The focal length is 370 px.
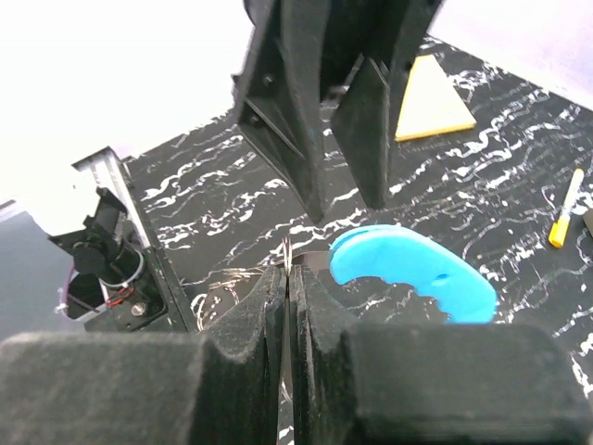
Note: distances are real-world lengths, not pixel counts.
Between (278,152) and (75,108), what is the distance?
24.11 inches

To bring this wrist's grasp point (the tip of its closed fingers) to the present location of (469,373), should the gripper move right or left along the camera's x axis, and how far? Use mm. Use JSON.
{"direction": "right", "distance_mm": 23}

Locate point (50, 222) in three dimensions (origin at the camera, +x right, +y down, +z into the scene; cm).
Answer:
(-27.6, -0.3, 40.4)

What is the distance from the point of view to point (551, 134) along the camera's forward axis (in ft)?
1.874

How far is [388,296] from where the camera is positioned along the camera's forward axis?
45.8 centimetres

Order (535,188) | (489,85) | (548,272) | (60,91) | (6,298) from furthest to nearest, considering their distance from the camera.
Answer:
(489,85) > (60,91) > (6,298) > (535,188) > (548,272)

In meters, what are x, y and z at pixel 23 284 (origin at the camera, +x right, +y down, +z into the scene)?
(-0.434, 0.092, 0.571)

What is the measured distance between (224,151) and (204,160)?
4.1cm

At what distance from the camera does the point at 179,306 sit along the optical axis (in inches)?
19.58

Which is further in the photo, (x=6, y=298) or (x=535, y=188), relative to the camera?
(x=6, y=298)

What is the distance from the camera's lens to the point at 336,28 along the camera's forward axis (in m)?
0.185

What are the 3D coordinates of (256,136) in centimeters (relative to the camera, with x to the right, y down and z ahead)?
(-2.4, -5.2, 21.4)

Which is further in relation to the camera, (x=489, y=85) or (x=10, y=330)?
(x=489, y=85)

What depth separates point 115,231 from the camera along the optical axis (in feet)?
1.492

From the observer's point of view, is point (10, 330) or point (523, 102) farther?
point (523, 102)

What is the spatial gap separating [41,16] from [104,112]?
0.173 metres

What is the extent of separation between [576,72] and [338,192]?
441 millimetres

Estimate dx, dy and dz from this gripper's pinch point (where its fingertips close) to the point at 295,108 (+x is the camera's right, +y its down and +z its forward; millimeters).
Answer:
(7, -74, 28)

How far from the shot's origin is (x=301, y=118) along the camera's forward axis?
17.8 cm

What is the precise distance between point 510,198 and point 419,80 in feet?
0.998

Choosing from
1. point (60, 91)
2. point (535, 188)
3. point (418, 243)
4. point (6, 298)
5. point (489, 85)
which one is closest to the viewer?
point (418, 243)

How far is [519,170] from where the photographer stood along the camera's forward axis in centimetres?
54.1

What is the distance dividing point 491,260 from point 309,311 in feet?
1.463

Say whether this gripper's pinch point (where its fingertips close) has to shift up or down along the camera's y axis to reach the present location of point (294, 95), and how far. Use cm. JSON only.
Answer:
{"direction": "up", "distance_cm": 7.8}

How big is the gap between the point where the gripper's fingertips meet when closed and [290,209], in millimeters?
420

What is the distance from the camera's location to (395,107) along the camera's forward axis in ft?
0.668

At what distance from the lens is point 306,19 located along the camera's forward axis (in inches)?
6.14
